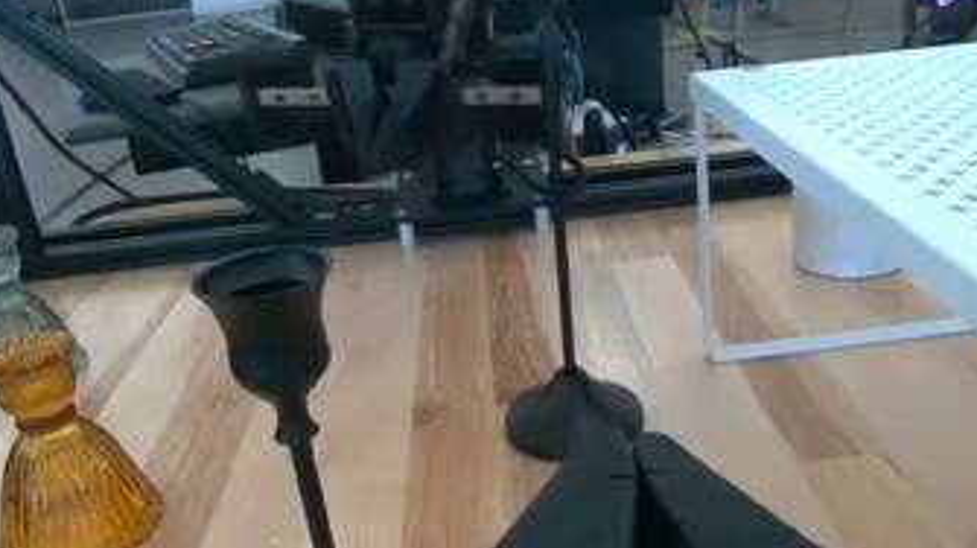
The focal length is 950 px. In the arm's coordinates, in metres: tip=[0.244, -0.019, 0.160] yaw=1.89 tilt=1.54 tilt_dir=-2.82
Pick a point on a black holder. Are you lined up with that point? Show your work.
Black holder: at (258, 290)
Spot straight below the gripper: below the image
Gap right in the image ≈ -0.075 m
Gap up in the image ≈ 0.105 m
Image right, in the arm's axes = (cos(yaw), sin(yaw)) = (cos(1.89), sin(1.89)) = (-0.314, 0.949)
Image up, in the arm's axes = (-sin(yaw), cos(yaw)) = (-0.949, -0.314)
Move = gap right * image right + gap up * image up = -0.075 * (-0.314, 0.949) + 0.105 * (-0.949, -0.314) = (-0.076, -0.104) m
Target = tip + move = (0.244, -0.019) + (-0.076, -0.104) = (0.168, -0.123) m
Distance to move = sqrt((-0.076)^2 + (-0.104)^2) = 0.129 m
Lined up (within 0.02 m)? 0.129 >= 0.02, so no
